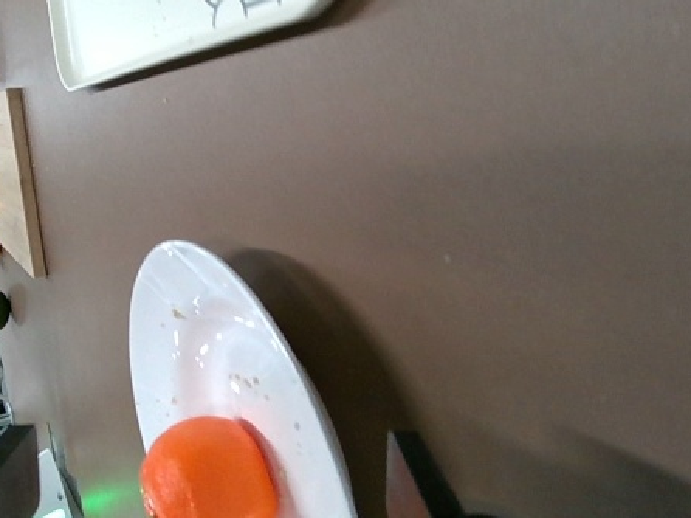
To align with the stationary gripper, must the orange at 211,500 move right? Answer: yes
Would the gripper be moving away from the plate at 211,354 if it traveled left? Answer: no
To get to the orange at 211,500, what vertical direction in the photo does the plate at 211,354 need to move in? Answer: down
